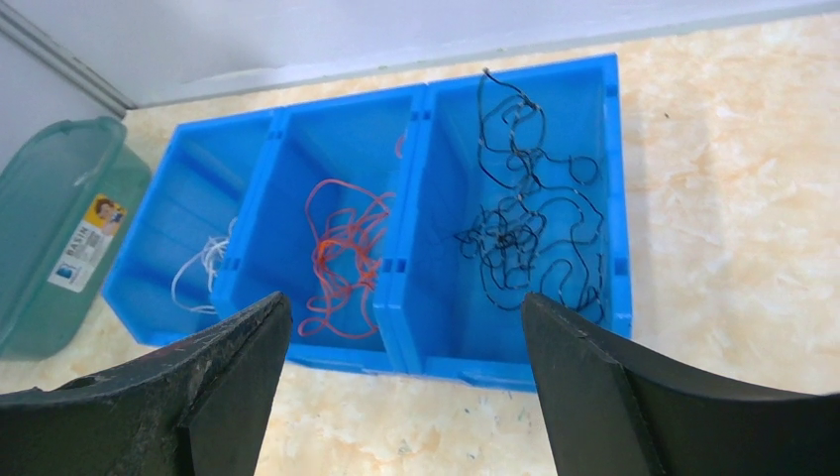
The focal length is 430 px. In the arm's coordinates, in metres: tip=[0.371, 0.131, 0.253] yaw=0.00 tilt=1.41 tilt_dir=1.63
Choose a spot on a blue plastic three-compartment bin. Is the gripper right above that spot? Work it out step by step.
Blue plastic three-compartment bin: pixel (360, 124)
Going straight down, the gripper lands at: (515, 408)
Error right in the picture ~ -0.107 m
Error up in the picture ~ 0.252 m
Picture right, in the arm's axes = (cos(yaw), sin(yaw)) = (cos(0.00), sin(0.00)) = (1.000, 0.000)
Picture up, in the arm's axes = (-sin(yaw), cos(yaw)) = (0.000, 1.000)
Move = error right * picture right + error up * picture up = -0.107 * (1.000, 0.000) + 0.252 * (0.000, 1.000) = (-0.107, 0.252) m
Target = tip + move = (0.371, 0.131) + (-0.107, 0.252) = (0.264, 0.383) m
Distance to move = sqrt((-0.107)**2 + 0.252**2) = 0.274 m
Lined up (within 0.02 m)? 0.274 >= 0.02, so no
